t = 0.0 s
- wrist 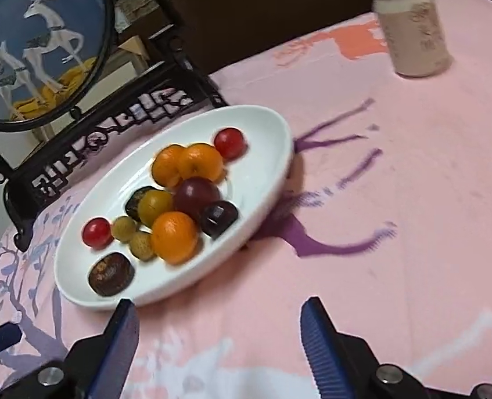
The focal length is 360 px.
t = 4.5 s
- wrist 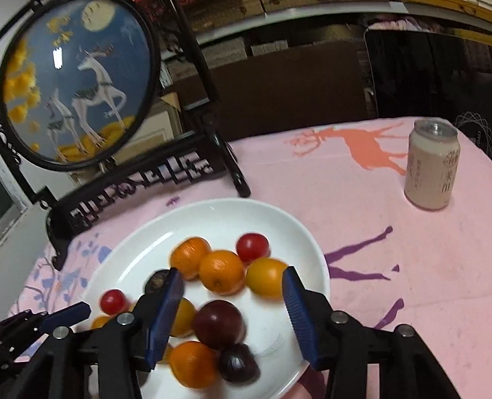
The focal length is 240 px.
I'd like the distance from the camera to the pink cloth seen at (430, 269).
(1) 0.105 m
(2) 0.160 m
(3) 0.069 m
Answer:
(2)
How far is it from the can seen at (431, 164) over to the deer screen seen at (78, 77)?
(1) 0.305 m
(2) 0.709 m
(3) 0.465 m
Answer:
(3)
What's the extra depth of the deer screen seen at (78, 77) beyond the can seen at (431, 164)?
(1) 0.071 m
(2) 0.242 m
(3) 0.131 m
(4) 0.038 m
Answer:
(1)
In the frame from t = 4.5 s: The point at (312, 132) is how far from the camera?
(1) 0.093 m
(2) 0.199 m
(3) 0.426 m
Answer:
(3)
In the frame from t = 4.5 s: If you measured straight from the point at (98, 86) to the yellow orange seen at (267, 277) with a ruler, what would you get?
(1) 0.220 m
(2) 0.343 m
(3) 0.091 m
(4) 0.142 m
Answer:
(2)
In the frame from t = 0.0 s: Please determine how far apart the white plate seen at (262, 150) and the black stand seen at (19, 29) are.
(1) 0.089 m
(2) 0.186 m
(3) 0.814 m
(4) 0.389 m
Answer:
(4)
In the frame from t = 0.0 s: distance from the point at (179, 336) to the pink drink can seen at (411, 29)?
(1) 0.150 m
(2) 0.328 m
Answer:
(2)
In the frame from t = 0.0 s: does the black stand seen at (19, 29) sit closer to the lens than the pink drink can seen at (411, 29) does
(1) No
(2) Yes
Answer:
(1)
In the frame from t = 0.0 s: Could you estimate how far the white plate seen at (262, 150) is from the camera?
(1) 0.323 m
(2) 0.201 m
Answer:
(1)
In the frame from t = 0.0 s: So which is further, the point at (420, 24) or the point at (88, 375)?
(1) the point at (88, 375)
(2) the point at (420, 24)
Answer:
(2)
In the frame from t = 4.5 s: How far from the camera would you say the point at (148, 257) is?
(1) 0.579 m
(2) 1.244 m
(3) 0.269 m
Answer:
(3)
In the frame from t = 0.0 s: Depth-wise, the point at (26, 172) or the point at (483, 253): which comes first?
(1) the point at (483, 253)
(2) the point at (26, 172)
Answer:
(1)
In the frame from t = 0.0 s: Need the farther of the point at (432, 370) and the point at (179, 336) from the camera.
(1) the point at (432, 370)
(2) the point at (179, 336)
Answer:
(2)
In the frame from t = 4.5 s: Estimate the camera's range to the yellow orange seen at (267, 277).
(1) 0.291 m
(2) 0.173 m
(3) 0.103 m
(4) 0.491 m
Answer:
(2)
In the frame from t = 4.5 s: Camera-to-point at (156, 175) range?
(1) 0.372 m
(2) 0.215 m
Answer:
(1)
